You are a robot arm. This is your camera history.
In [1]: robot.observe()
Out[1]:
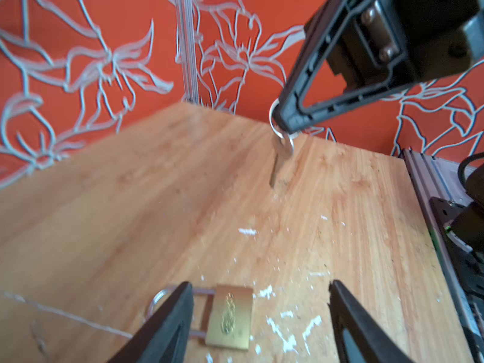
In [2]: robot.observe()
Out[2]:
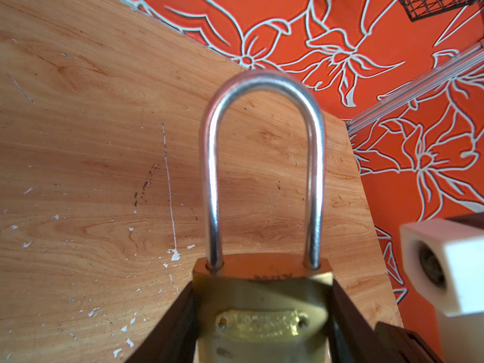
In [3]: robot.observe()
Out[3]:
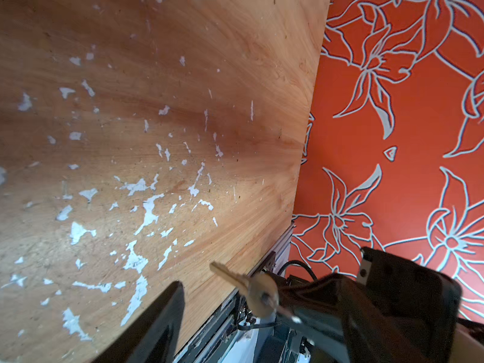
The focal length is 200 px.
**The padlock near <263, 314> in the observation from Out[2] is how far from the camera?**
7.9 centimeters.

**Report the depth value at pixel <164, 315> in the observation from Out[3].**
8.2 centimeters.

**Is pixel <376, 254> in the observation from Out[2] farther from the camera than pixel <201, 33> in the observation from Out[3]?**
Yes.

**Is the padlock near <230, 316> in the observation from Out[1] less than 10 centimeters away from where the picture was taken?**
No.

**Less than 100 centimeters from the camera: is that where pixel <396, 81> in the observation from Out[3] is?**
Yes.

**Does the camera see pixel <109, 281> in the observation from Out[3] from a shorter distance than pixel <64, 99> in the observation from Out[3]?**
No.

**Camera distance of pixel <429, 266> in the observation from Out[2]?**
9.0 centimeters.

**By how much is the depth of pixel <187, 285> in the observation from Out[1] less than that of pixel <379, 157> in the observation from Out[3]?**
50.5 centimeters.

